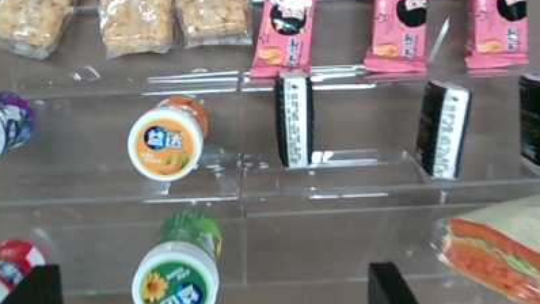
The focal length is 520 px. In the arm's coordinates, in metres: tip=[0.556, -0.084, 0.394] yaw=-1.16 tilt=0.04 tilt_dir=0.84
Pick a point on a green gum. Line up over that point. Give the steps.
Green gum: pixel (175, 276)
Where the gripper would land: (251, 103)
Error right in the picture ≈ -0.045 m
Error up in the picture ≈ -0.083 m
Picture right, in the arm's axes = (cos(yaw), sin(yaw)) = (cos(-1.16), sin(-1.16)) = (0.399, -0.917)
Picture up, in the arm's axes = (-sin(yaw), cos(yaw)) = (0.917, 0.399)
Move = error right × picture right + error up × picture up = -0.045 × (0.399, -0.917) + (-0.083) × (0.917, 0.399) = (-0.094, 0.008) m
New position = tip + move = (0.556, -0.084) + (-0.094, 0.008) = (0.462, -0.076) m
Distance to move = √((-0.094)² + 0.008²) = 0.094 m
Lined up before moving (within 0.02 m)? 0.094 ≥ 0.02, so no
